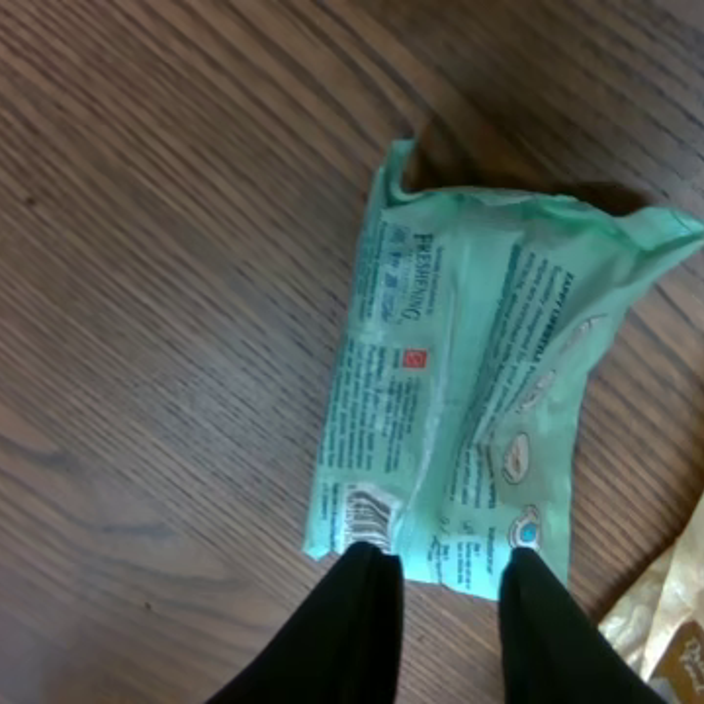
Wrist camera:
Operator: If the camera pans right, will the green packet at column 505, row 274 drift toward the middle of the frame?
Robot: yes
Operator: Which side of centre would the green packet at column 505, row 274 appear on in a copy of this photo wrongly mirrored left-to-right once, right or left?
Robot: left
